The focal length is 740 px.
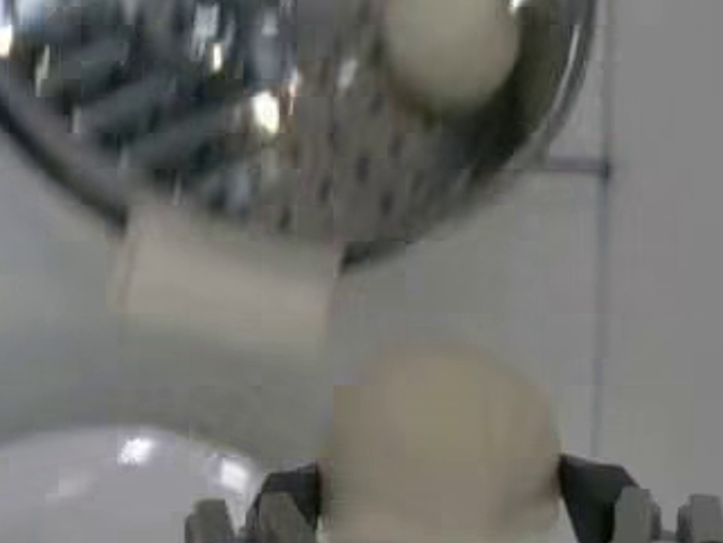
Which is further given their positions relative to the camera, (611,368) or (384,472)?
(611,368)

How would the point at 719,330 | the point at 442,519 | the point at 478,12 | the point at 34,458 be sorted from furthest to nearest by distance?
1. the point at 719,330
2. the point at 34,458
3. the point at 478,12
4. the point at 442,519

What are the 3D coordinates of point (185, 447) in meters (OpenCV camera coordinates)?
(-0.105, 0.106, 0.451)

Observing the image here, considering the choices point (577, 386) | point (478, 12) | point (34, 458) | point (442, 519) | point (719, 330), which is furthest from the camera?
point (577, 386)

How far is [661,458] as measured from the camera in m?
0.53

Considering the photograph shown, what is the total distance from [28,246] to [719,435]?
0.47 metres

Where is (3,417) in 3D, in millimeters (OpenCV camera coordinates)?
(-202, 83, 429)

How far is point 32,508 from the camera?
424mm

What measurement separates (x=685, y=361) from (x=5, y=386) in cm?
45.2

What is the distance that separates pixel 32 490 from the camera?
1.392 feet

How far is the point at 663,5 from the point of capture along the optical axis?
1.982 ft

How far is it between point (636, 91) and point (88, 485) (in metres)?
0.50

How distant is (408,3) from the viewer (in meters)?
0.37

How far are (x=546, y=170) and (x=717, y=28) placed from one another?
0.559 feet

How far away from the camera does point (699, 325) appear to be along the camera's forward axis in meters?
0.53

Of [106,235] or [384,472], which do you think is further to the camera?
[106,235]

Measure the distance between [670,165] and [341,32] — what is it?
1.045ft

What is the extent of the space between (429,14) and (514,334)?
10.75 inches

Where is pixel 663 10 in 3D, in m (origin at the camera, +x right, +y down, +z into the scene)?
(0.249, -0.215, 0.603)

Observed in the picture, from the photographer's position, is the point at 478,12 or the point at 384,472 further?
the point at 478,12

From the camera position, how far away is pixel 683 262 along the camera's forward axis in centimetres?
54.8

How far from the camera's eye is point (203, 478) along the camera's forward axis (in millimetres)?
457

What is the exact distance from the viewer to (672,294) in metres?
0.55
